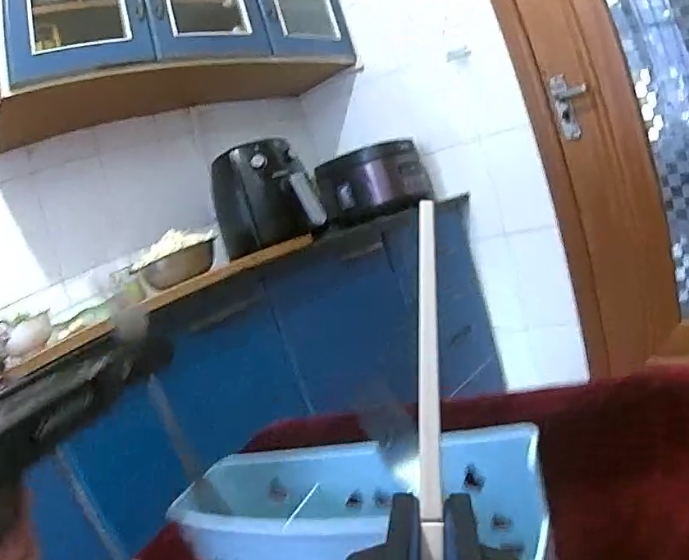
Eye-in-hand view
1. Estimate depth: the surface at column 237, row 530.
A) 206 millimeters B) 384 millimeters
A)
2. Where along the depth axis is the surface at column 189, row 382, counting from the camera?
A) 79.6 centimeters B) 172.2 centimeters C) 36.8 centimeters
A)
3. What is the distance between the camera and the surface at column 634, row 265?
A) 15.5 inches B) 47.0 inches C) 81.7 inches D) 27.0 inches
B)
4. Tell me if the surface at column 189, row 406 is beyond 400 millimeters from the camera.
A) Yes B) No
A)
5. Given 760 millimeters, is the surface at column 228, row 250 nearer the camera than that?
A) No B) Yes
A)
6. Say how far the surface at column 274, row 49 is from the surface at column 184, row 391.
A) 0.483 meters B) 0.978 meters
B)
